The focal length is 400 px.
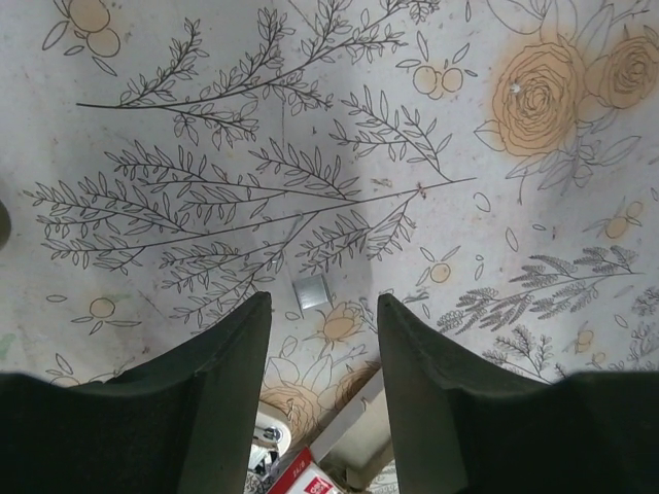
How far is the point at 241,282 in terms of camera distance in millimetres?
152

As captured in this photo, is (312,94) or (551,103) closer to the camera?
(312,94)

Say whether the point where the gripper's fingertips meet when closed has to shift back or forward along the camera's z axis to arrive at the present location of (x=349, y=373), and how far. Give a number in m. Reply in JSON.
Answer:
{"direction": "forward", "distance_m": 0.030}

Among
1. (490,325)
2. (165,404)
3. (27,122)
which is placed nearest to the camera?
(165,404)

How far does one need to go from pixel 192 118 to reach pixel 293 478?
15.4 cm

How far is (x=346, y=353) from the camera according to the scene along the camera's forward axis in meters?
0.17

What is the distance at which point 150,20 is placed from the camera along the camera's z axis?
4.53 inches

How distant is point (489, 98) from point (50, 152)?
14.9cm

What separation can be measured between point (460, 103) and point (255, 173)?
7.9 cm

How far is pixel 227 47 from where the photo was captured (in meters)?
0.12

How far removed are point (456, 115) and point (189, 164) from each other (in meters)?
0.10

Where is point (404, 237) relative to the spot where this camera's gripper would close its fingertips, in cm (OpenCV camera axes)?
(3.3, -2.5, 1.1)

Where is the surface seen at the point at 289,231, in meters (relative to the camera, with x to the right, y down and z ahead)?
(-0.016, -0.008, 0.149)

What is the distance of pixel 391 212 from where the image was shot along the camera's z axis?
0.510ft

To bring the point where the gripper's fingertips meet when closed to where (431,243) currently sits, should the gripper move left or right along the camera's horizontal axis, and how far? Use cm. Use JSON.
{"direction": "right", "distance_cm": 4.5}

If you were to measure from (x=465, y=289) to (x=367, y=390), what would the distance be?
6.2 centimetres

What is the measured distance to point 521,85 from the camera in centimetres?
14.8

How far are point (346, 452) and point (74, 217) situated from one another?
0.15 metres

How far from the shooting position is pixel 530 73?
148 mm

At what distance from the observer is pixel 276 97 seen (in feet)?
0.43

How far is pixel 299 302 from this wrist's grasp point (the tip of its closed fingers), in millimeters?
15

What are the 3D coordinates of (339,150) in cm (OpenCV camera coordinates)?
(0.3, -3.6, 14.2)

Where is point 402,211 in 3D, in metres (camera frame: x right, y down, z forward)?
(0.027, -0.016, 0.156)

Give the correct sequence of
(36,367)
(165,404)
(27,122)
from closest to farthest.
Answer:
(165,404) < (27,122) < (36,367)

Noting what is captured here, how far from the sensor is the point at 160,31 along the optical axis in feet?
0.38

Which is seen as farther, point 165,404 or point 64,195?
point 64,195

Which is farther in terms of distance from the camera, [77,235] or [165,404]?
[77,235]
